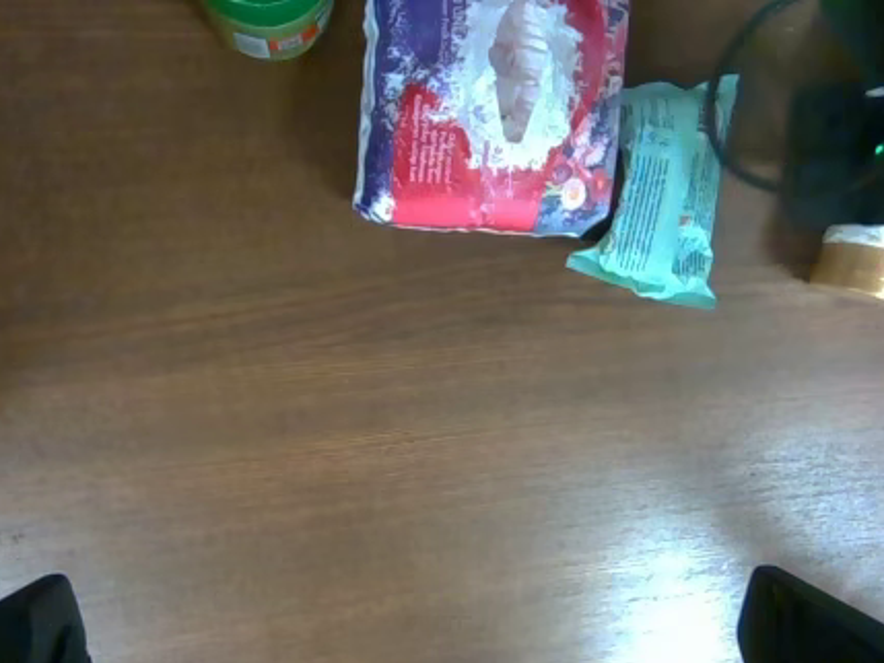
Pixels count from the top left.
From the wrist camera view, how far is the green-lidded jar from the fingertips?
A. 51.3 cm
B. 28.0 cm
B
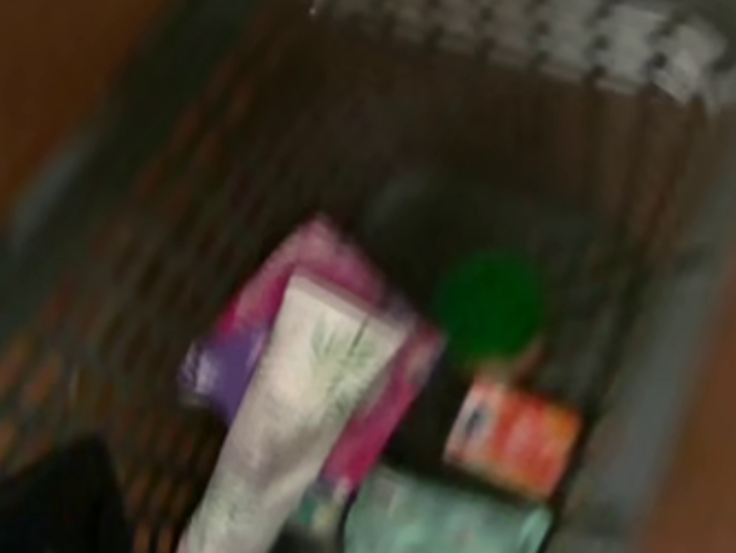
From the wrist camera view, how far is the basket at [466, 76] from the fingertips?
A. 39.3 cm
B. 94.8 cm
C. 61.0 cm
A
